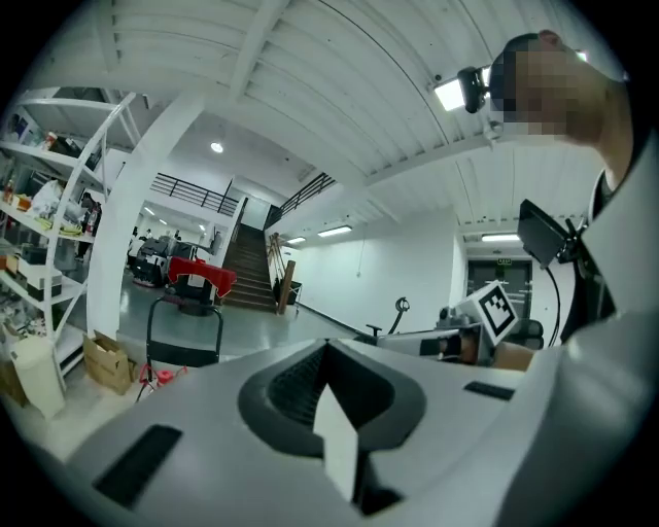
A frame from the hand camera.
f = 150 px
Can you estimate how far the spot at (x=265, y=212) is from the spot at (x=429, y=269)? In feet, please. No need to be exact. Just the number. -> 28
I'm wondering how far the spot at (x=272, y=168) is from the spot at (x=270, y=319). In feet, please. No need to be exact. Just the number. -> 21
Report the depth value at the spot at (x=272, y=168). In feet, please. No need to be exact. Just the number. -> 20
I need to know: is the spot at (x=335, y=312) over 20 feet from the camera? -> no
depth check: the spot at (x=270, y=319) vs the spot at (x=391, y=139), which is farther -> spot at (x=270, y=319)
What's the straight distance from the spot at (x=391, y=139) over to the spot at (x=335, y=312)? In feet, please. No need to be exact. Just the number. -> 12
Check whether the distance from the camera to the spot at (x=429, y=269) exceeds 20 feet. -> no
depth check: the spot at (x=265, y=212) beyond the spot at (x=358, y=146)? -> yes
